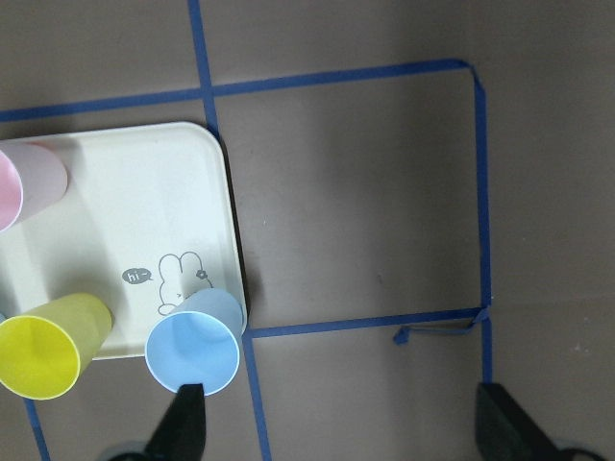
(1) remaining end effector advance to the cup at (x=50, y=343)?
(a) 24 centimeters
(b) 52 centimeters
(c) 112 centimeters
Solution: (a)
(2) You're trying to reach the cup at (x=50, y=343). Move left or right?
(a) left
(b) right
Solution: (a)
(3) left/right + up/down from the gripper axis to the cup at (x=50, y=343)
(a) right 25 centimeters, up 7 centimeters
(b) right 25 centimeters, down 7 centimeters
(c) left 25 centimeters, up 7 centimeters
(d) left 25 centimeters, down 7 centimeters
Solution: (d)
